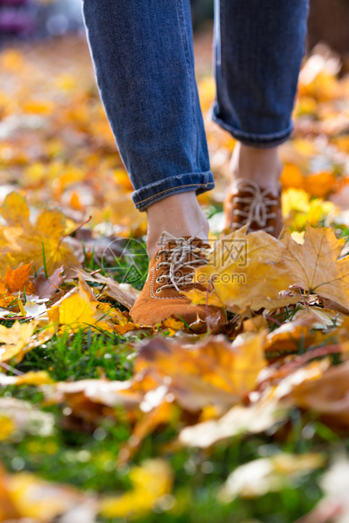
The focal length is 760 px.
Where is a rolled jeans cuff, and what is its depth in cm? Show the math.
Location: (172, 188)
Edge pixels: (132, 199), (212, 176)
Size in the image = sqrt((212 - 132)^2 + (199 - 176)^2) = 83 px
Physical size: about 11.4 cm
Distance from the camera = focal length * physical size / size in the image = 760 * 11.4 / 83 = 104.4 cm
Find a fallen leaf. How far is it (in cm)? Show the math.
Location: (141, 492)
Edge pixels: (108, 518), (169, 467)
Size in the image = sqrt((169 - 108)^2 + (518 - 467)^2) = 80 px
Physical size: about 7.1 cm
Distance from the camera = focal length * physical size / size in the image = 760 * 7.1 / 80 = 67.5 cm
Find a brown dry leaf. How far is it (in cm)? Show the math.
Location: (202, 370)
Edge pixels: (135, 370), (265, 365)
Size in the image = sqrt((265 - 135)^2 + (370 - 365)^2) = 130 px
Physical size: about 12.9 cm
Distance from the camera = focal length * physical size / size in the image = 760 * 12.9 / 130 = 75.4 cm
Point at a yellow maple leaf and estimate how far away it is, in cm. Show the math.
Location: (247, 271)
Edge pixels: (208, 261), (293, 282)
Size in the image = sqrt((293 - 208)^2 + (282 - 261)^2) = 88 px
Physical size: about 10.8 cm
Distance from the camera = focal length * physical size / size in the image = 760 * 10.8 / 88 = 93.3 cm
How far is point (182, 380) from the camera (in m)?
0.757
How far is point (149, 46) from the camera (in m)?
1.016
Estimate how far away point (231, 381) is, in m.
0.763
